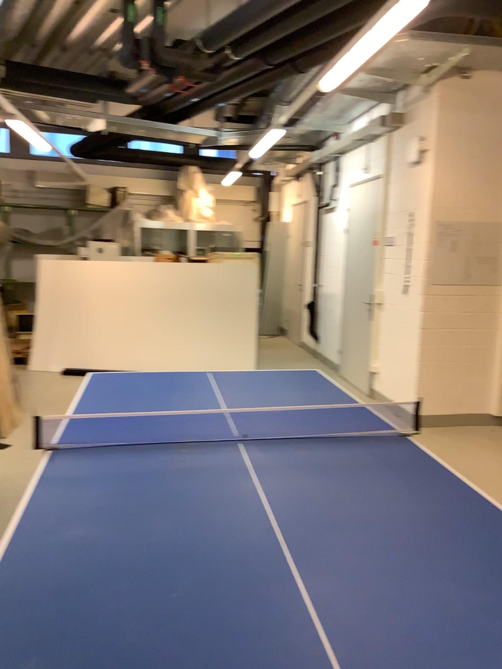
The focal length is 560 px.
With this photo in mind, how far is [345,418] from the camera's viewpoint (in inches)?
96.1

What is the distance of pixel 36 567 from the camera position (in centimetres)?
139

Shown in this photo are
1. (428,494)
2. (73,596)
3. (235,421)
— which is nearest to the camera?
(73,596)

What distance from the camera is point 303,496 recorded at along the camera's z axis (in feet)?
5.98

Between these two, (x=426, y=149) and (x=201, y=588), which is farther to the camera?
(x=426, y=149)

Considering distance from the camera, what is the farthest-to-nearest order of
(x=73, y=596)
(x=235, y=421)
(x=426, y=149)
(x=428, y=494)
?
1. (x=426, y=149)
2. (x=235, y=421)
3. (x=428, y=494)
4. (x=73, y=596)

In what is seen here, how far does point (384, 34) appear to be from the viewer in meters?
3.06

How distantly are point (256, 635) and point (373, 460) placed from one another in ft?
3.58

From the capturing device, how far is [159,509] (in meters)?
1.70

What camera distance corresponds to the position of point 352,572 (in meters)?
1.40

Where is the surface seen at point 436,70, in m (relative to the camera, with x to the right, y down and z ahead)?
(1.47, -2.02, 4.38)

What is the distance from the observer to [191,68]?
434 cm

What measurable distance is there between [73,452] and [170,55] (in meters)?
3.17

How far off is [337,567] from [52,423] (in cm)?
130

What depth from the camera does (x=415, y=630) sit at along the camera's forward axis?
1200mm

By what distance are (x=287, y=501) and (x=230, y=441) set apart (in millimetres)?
531

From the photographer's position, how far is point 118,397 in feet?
9.37

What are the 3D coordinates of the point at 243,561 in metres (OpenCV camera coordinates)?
(-0.02, 0.61, 1.44)

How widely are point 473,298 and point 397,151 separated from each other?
1442 millimetres

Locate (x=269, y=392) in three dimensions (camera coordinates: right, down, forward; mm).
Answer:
(107, 357, 3064)

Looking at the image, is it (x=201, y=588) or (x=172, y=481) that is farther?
(x=172, y=481)

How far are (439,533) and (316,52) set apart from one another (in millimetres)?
3689

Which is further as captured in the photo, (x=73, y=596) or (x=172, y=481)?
(x=172, y=481)
